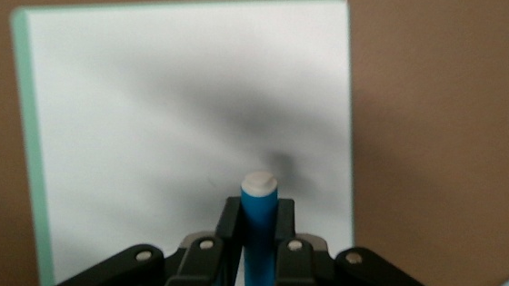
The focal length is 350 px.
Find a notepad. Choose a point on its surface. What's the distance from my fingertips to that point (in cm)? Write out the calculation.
Where the fingertips would meet: at (261, 221), depth ~ 16.4 cm
Notepad: at (154, 103), depth ~ 23.7 cm
Ahead = object depth - fingertip depth = 23.7 - 16.4 = 7.3 cm
Right of the fingertips ~ -7.7 cm
Down from the fingertips ~ -5.3 cm
Distance = sqrt(ahead**2 + right**2 + down**2) = sqrt(7.3**2 + (-7.7)**2 + (-5.3)**2) = 11.9 cm
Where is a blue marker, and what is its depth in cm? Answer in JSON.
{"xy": [259, 196], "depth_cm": 14.7}
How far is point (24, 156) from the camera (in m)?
0.239
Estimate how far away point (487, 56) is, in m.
0.243
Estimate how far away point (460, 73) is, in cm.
24.4
